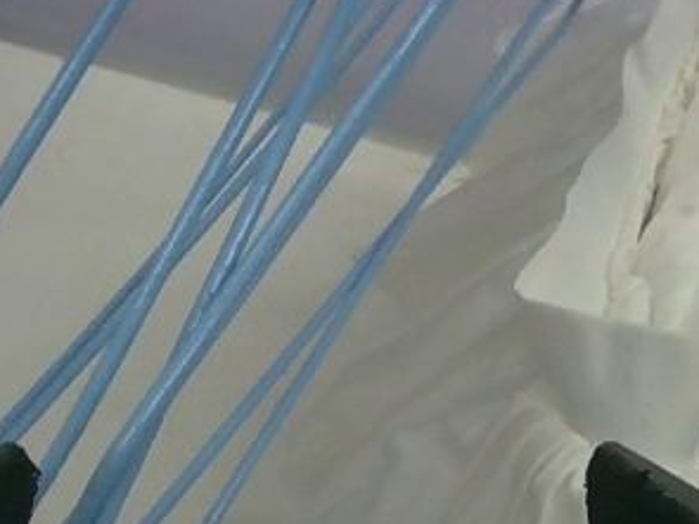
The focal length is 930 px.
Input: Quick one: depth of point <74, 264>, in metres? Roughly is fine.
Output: 0.62 m
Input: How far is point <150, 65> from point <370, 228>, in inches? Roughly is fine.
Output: 9 in
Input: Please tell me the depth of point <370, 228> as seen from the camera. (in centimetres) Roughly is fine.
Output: 71 cm
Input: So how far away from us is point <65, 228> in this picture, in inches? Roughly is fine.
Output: 25 in
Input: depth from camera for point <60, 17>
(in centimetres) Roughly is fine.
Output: 75 cm
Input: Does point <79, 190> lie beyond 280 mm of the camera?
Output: yes
